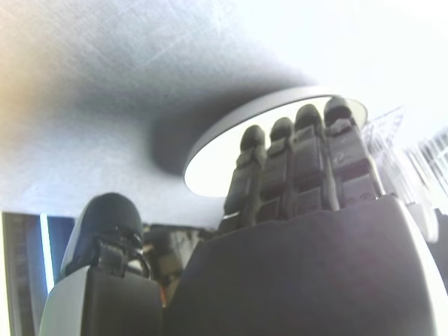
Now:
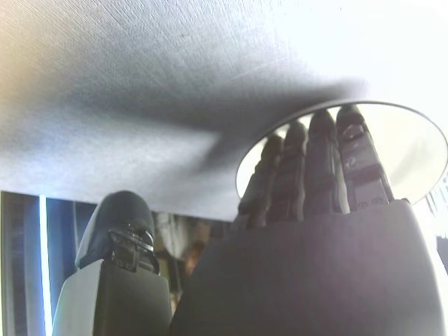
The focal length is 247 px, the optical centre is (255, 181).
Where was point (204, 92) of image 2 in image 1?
[123, 74]
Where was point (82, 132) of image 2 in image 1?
[20, 135]
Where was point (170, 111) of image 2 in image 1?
[98, 101]
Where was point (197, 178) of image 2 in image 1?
[161, 174]
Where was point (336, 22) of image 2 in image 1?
out of view
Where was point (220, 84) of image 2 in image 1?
[136, 62]
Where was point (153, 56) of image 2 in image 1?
[55, 41]
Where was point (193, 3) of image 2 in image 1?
out of view
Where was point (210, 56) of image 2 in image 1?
[111, 33]
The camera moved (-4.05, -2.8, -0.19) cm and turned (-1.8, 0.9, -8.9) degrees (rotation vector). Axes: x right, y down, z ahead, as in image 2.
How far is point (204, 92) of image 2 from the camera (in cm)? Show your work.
Match in image 1: (123, 74)
Lens distortion: small
Without the rotation = (123, 74) rotated by (1.8, -0.9, 8.9) degrees = (135, 44)
Parallax in x = 135 − 204 = -69 px
Pixels from centre = 135 − 255 = -120 px
Depth = (focal length × move right − pixels from centre × move ahead) / parallax = (247 × (-4.05) − (-120) × (-0.19)) / (-69) = (-1000.35 − 22.8) / (-69) = -1023.15 / (-69) = 14.8 cm
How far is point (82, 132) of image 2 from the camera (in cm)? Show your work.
Match in image 1: (20, 135)
Lens distortion: too large to triangulate
Depth by eye ≈ 16.1 cm
